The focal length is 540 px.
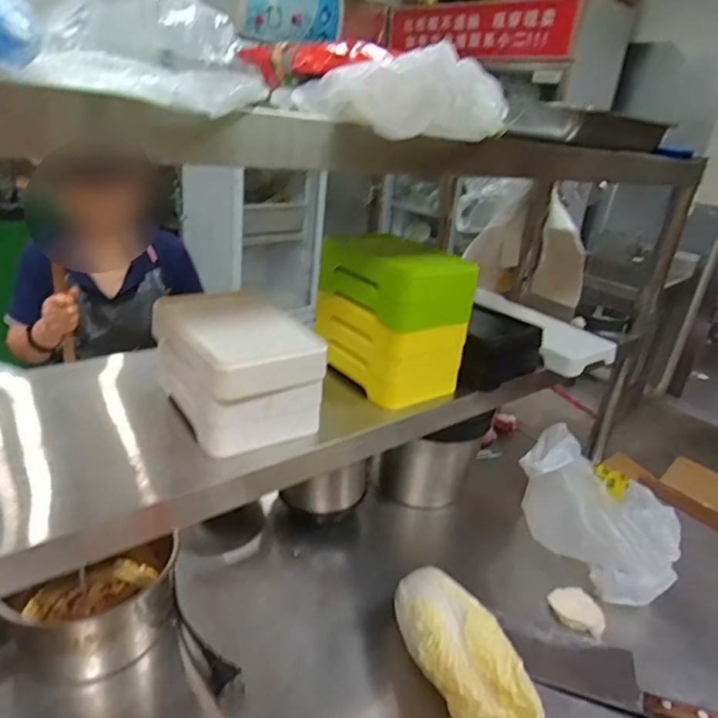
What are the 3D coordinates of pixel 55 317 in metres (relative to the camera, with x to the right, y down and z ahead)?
(-0.639, -0.088, 1.126)

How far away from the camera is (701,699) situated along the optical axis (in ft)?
2.166

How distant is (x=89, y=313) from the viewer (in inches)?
50.79

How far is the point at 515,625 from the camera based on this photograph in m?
0.708

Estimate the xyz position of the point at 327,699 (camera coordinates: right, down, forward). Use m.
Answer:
(-0.036, 0.383, 0.604)

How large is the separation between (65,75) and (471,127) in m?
0.299

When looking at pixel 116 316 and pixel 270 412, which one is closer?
pixel 270 412

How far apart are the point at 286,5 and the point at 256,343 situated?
252.1 cm

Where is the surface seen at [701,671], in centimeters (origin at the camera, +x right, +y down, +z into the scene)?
(43.8, 40.0, 68.6)

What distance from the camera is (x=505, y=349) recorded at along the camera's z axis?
77.4 centimetres

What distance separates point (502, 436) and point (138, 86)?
1020 mm

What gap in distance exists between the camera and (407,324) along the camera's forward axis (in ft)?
1.919

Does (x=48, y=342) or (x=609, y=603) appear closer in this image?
(x=609, y=603)

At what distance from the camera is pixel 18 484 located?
30.72 inches

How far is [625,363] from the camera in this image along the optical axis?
0.990 metres

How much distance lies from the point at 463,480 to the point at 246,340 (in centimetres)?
58.3

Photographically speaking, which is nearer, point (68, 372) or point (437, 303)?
point (437, 303)

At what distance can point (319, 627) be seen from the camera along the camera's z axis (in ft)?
2.201

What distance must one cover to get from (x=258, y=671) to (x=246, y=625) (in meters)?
0.055

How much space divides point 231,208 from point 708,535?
94.98 inches

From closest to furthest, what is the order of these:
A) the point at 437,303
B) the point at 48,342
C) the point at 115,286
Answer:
the point at 437,303
the point at 48,342
the point at 115,286

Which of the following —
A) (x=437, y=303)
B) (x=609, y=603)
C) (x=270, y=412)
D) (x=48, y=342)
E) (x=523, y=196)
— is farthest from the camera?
(x=48, y=342)

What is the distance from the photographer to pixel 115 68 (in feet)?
1.015
